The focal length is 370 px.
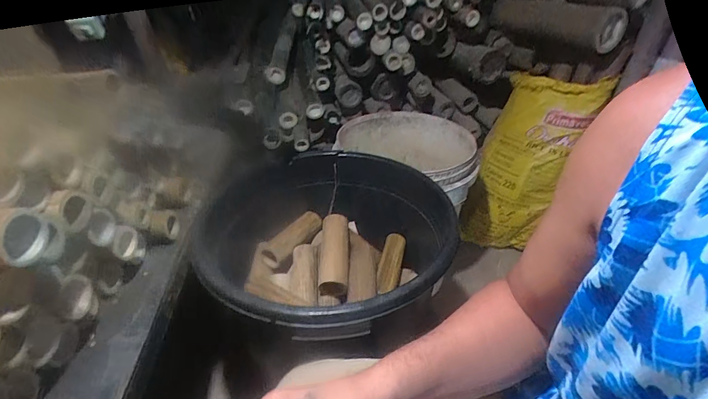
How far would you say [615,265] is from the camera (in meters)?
0.238

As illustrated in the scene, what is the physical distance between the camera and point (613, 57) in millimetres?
1004

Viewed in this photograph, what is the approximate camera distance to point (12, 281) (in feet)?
1.250

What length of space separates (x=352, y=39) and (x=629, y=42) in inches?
29.07

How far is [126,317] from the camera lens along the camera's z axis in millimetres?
535

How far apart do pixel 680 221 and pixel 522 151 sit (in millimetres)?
1041

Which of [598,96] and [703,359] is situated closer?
[703,359]

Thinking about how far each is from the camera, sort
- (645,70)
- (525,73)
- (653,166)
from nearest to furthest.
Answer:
1. (653,166)
2. (645,70)
3. (525,73)

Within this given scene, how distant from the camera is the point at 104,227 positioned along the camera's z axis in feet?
1.706

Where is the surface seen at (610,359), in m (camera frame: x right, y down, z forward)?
(0.164, 0.102, 0.240)

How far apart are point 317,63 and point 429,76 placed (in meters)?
0.382

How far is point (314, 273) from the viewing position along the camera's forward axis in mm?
809

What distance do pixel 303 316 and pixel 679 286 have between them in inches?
16.46

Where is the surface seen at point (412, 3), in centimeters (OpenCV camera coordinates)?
(16.6, -55.9, 106.9)

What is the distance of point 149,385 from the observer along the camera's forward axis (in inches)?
25.41

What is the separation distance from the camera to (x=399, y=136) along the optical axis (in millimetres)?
1179

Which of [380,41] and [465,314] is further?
[380,41]

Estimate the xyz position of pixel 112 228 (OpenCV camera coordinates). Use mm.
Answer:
(-346, 42, 536)

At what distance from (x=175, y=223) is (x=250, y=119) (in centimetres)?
49.3

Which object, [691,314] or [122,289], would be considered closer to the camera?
[691,314]

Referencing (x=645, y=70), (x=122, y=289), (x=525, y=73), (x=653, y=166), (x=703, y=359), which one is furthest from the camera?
(x=525, y=73)

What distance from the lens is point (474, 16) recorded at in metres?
1.044

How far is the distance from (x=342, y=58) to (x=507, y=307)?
1015 mm
